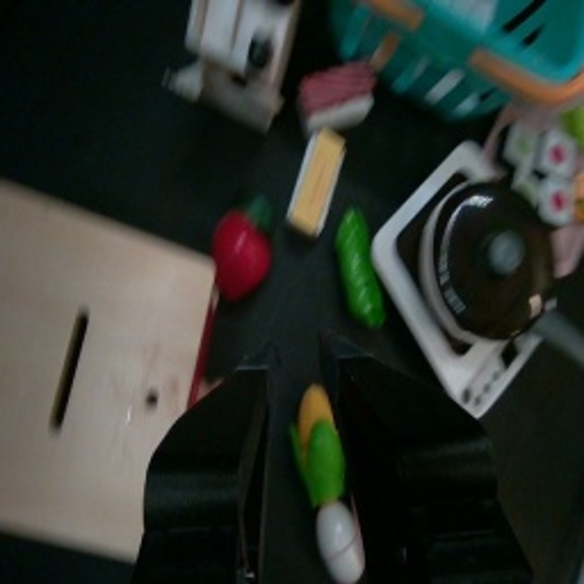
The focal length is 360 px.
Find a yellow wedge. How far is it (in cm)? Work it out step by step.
Pixel: (318, 179)
Edge pixels: (299, 176), (334, 186)
Size in pixels = sqrt((334 - 299)^2 + (186 - 176)^2) = 36 px
Physical size ≈ 3.4 cm
Depth = focal length * physical size / size in pixels = 360 * 3.4 / 36 = 34.0 cm
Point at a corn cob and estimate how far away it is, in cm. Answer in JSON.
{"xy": [318, 448], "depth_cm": 29.4}
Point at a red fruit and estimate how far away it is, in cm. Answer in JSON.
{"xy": [245, 252], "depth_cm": 29.6}
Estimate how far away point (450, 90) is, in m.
0.329
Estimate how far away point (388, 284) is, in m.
0.336
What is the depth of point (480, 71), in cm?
29.3
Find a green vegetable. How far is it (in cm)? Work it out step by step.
Pixel: (359, 268)
Edge pixels: (340, 273), (369, 266)
Size in pixels = sqrt((369 - 340)^2 + (273 - 266)^2) = 30 px
Physical size ≈ 2.7 cm
Depth = focal length * physical size / size in pixels = 360 * 2.7 / 30 = 32.4 cm
